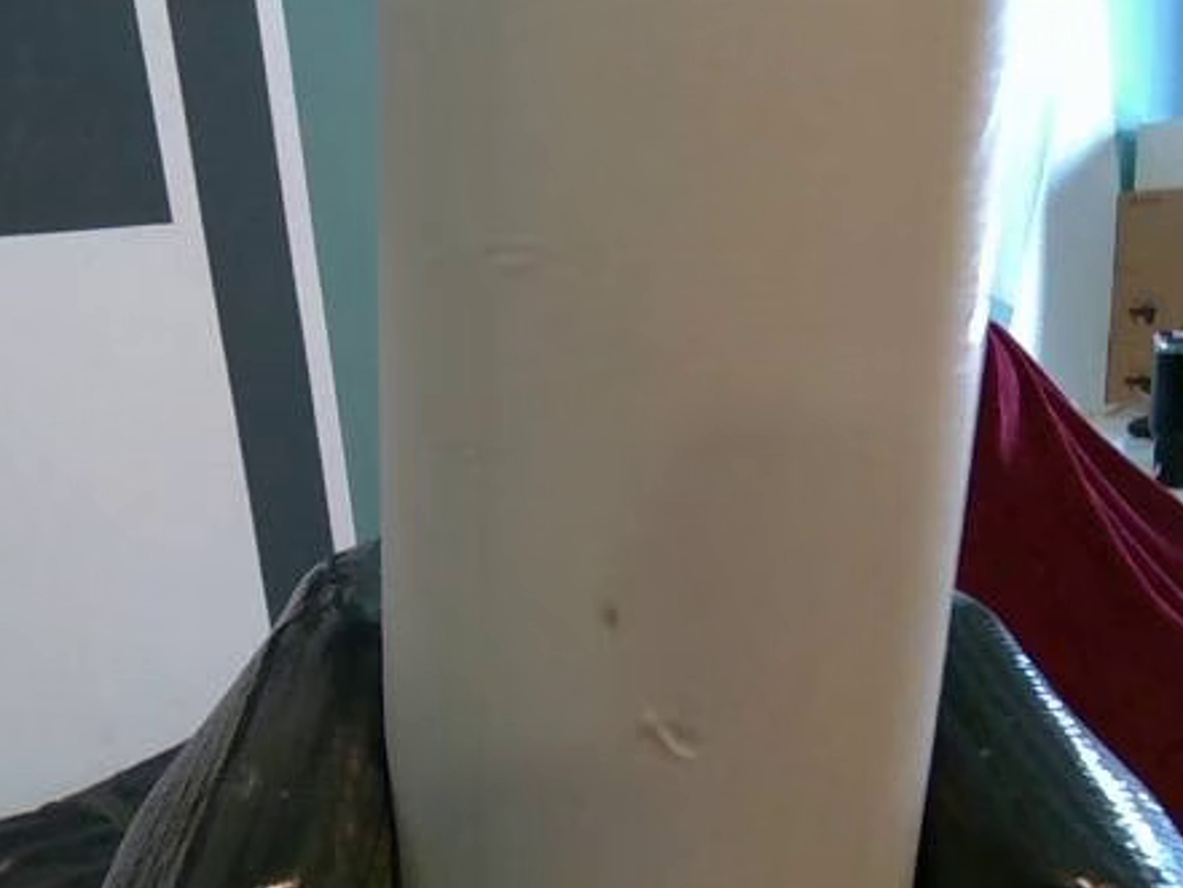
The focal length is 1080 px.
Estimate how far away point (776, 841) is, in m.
0.057
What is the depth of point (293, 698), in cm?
6.5
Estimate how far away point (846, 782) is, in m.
0.058
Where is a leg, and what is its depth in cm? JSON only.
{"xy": [669, 548], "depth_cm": 5.5}
